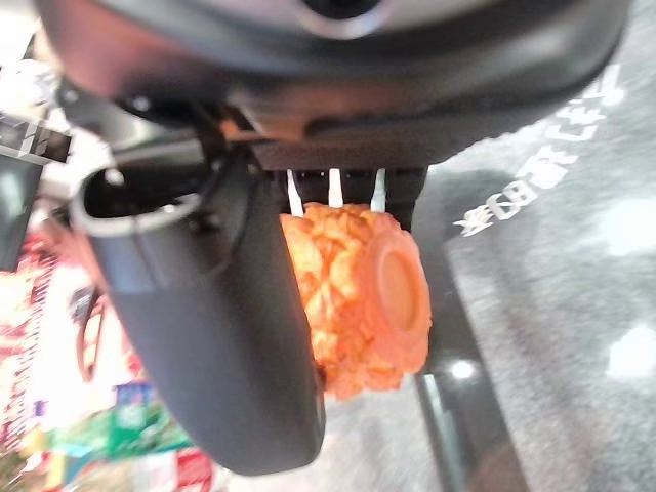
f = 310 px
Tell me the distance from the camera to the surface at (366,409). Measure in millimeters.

approximately 256 millimetres

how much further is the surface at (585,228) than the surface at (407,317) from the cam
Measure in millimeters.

approximately 48 millimetres

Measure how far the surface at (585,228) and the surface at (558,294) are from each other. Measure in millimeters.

approximately 38 millimetres

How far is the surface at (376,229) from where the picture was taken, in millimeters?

approximately 112 millimetres

